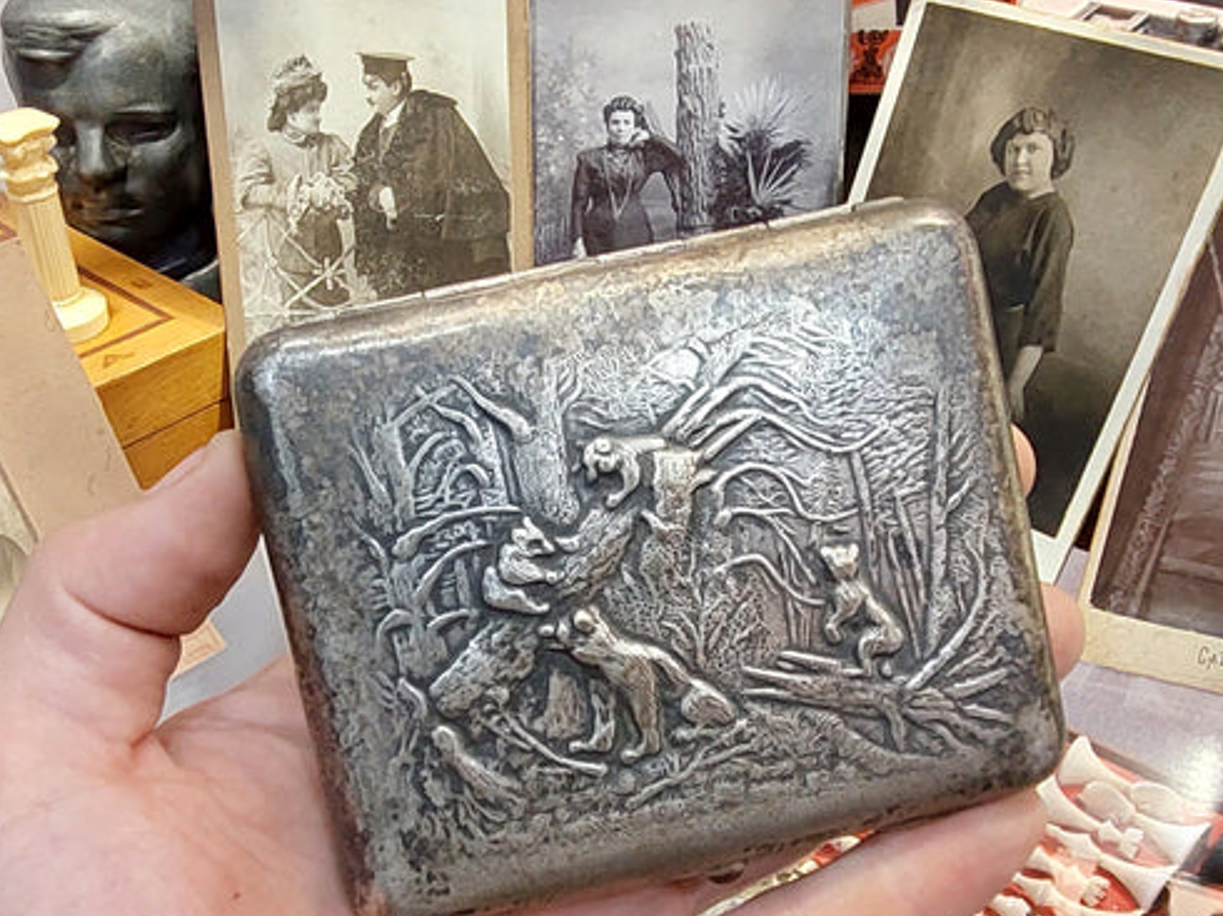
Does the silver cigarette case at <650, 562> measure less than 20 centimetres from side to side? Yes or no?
yes
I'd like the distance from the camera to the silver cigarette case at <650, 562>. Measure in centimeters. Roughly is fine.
28
